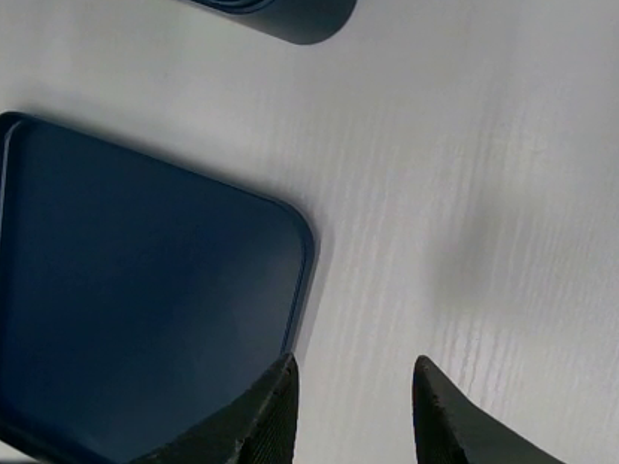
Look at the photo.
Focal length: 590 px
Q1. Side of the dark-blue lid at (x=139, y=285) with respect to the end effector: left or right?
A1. Left

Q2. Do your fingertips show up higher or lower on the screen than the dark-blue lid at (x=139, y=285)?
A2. Lower

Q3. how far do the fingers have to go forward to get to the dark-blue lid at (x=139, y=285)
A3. 0.108 metres

